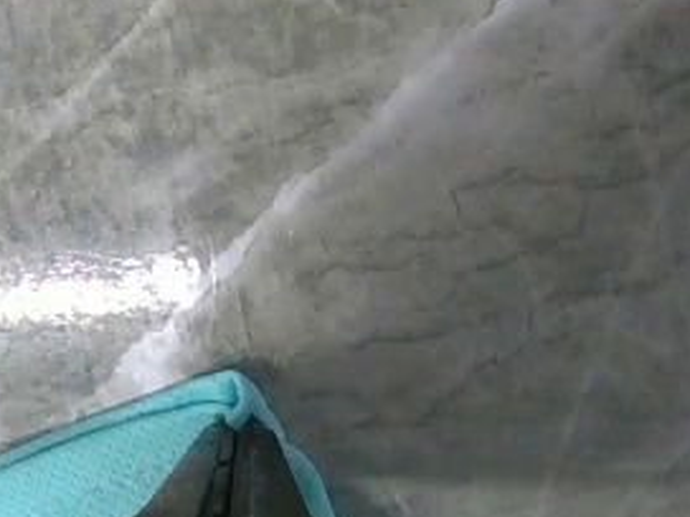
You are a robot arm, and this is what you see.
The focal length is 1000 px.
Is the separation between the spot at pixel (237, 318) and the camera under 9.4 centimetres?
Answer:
no
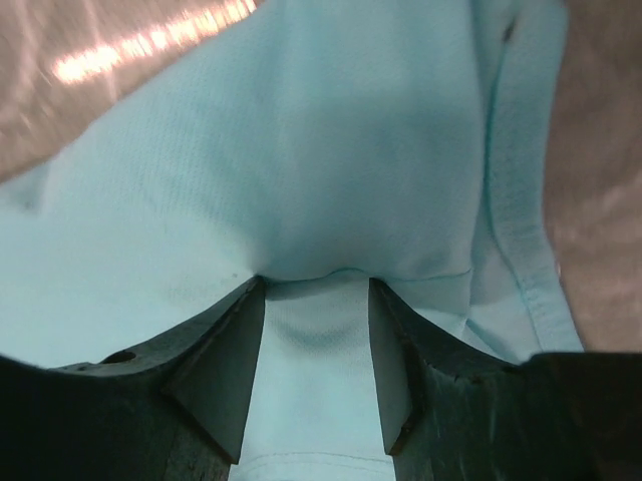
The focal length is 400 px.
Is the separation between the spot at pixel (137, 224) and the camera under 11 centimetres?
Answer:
no
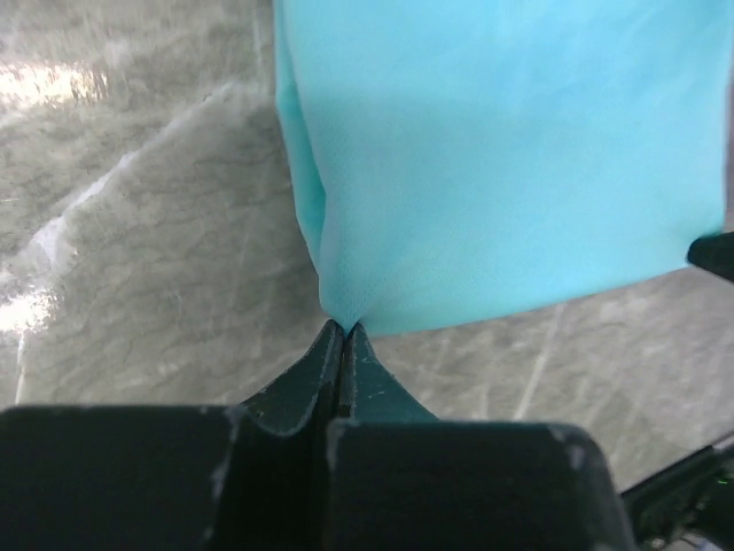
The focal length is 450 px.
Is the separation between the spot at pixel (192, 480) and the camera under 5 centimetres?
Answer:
yes
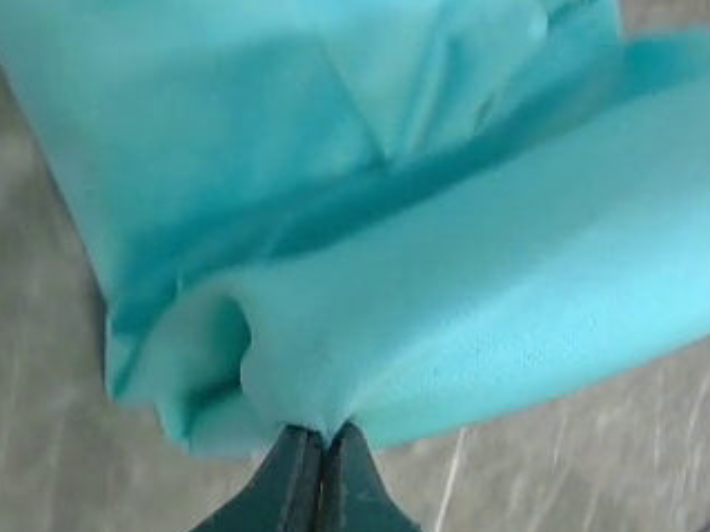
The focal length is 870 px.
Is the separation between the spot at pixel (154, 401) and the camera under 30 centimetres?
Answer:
yes
